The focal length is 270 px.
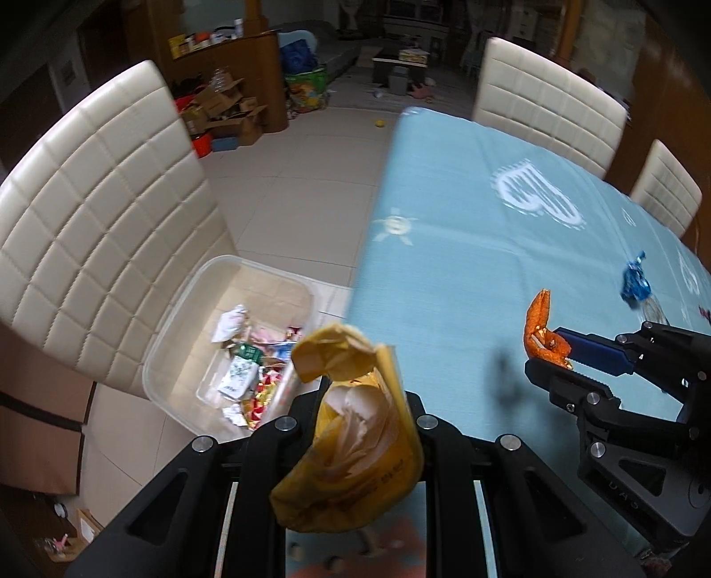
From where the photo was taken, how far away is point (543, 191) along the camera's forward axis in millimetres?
311

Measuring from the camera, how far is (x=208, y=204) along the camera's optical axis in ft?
1.38

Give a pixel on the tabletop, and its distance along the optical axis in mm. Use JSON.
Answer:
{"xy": [467, 231], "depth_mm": 258}

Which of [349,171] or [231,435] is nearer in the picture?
[231,435]

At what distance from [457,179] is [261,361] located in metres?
0.42

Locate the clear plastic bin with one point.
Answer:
(178, 338)

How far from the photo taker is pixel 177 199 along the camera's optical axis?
1.160 ft

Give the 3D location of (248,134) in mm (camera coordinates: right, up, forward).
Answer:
(-799, 1247, 1646)

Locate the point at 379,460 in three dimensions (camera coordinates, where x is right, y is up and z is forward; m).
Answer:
(0.006, -0.042, 0.063)

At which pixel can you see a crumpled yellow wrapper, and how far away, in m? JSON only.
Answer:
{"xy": [351, 440], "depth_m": 0.066}

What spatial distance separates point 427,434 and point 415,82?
134.05 inches

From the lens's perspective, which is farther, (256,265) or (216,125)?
(216,125)

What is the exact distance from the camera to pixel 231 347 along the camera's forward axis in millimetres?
466

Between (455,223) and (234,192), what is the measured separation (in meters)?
1.56

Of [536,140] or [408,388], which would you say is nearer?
[408,388]

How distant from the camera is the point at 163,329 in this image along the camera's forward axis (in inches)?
13.71

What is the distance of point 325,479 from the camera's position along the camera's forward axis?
0.187 ft

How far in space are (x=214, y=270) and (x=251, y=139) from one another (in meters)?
1.82

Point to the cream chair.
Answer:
(98, 214)

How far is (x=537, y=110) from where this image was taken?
39.2 centimetres

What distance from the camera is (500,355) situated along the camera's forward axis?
0.20 meters
